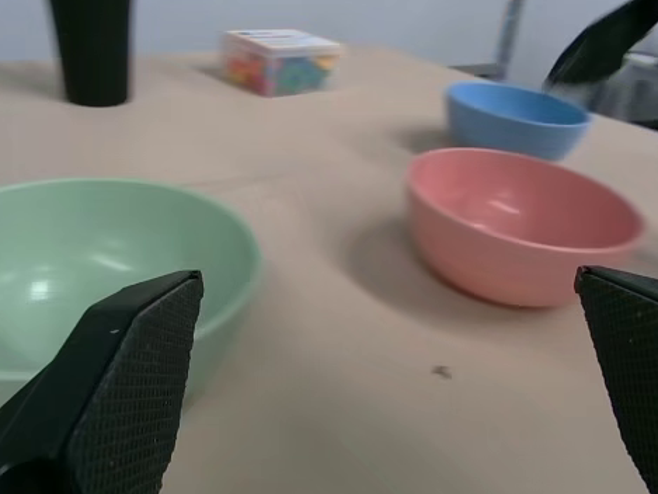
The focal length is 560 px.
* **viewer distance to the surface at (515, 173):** 14 in
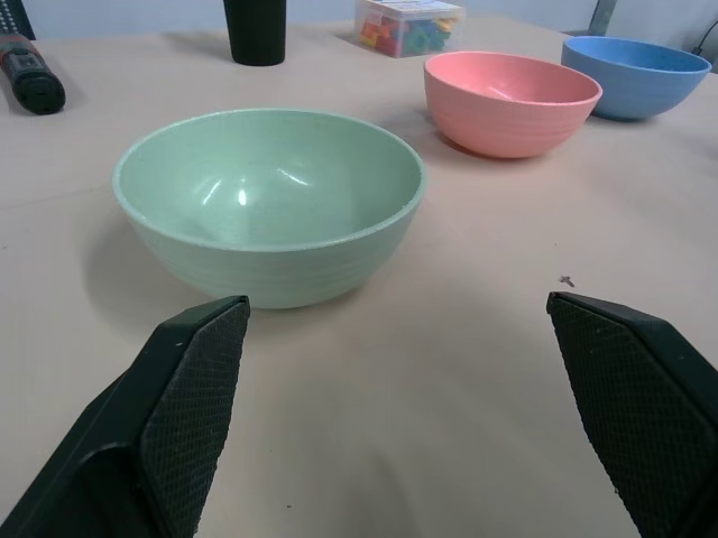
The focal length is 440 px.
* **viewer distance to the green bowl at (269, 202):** 10 in
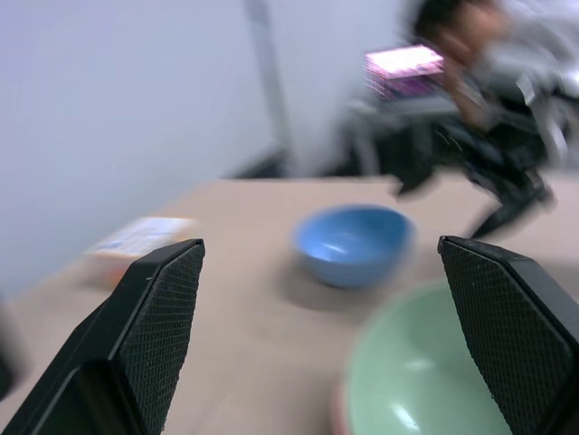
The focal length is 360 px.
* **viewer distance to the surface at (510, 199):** 11 in
